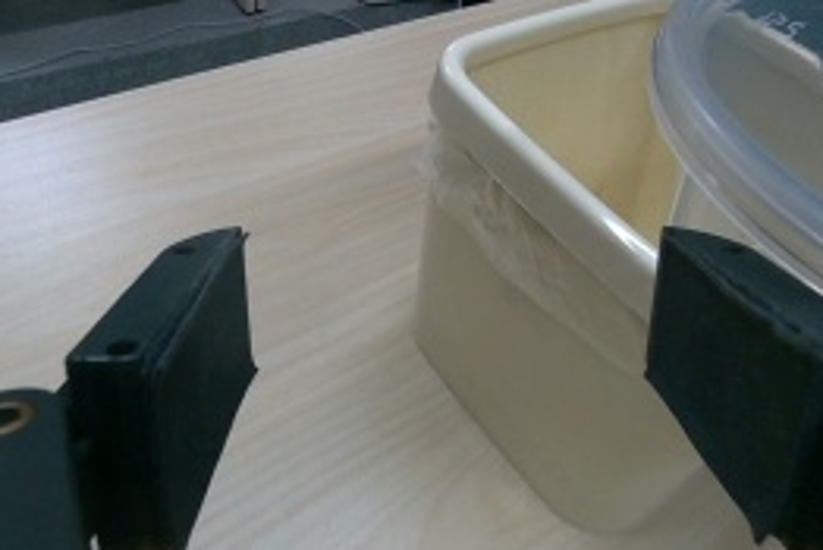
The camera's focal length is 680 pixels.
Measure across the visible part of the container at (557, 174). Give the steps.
Physical size ≈ 20.3 cm
Opposite edges: (539, 16), (563, 518)
Size in pixels = √((563 − 539)² + (518 − 16)²) = 503 px
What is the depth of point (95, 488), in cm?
7.0
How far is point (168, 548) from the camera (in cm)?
7.2
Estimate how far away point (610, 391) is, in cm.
22.1
